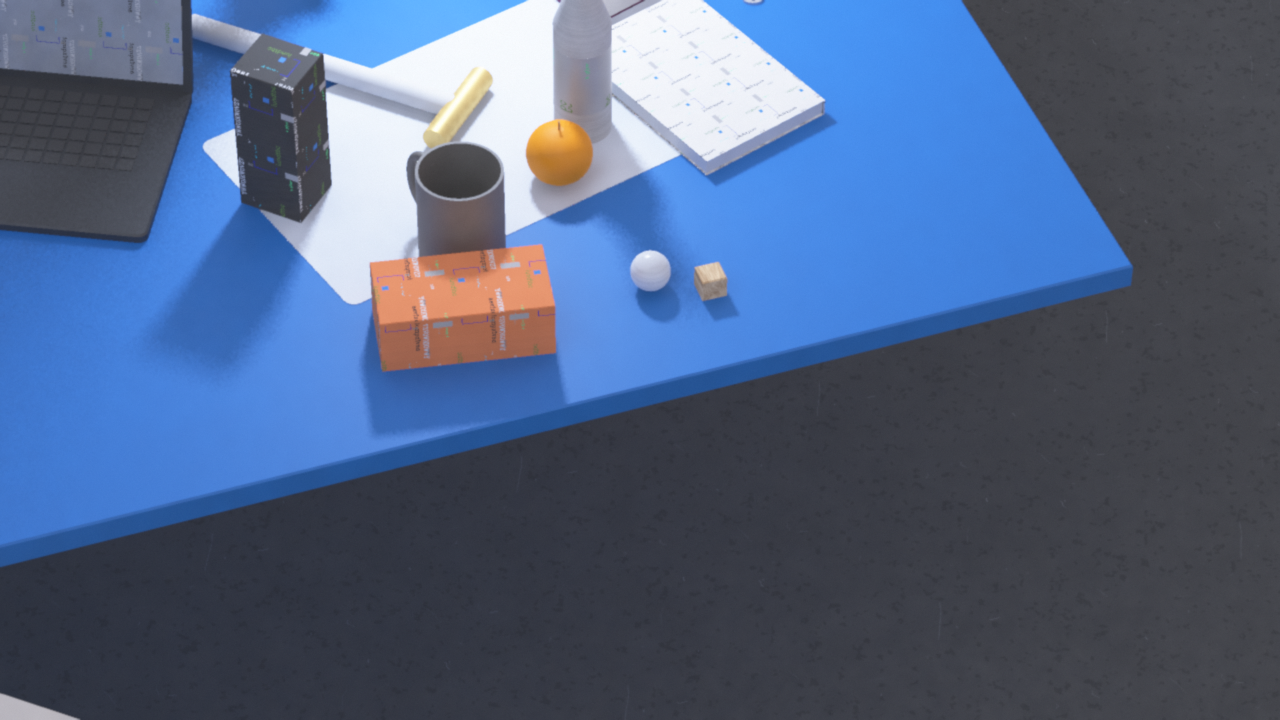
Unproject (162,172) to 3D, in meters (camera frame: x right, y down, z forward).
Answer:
(-0.483, -0.190, 4.121)

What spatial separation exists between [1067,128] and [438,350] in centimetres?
157.4

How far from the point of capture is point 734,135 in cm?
415.4

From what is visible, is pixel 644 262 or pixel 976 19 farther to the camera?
pixel 976 19

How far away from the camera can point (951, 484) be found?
482.5 cm

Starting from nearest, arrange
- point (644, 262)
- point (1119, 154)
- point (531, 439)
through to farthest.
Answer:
point (644, 262), point (531, 439), point (1119, 154)

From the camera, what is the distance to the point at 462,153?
13.169 feet

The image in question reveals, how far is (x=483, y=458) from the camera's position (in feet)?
15.92

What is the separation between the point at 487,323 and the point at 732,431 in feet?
3.33

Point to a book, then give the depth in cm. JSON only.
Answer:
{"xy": [705, 83], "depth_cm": 421.2}

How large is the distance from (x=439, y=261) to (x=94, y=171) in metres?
0.41

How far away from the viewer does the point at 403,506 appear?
479.5 centimetres

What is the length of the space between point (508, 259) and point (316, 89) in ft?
0.86

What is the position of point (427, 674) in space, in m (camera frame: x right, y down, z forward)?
(-0.240, 0.356, 4.609)

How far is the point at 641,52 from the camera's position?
4.25 meters

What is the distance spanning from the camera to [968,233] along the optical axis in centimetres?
408.1

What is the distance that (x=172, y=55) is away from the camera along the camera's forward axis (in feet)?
13.74
